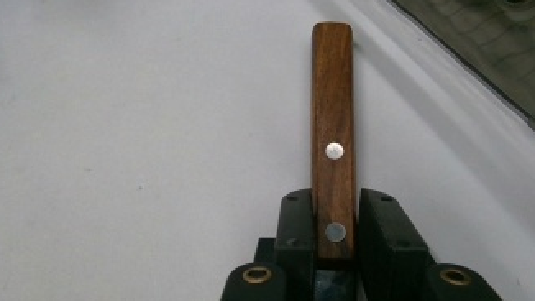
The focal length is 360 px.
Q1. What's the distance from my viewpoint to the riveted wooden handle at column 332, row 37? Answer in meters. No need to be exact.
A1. 0.12 m

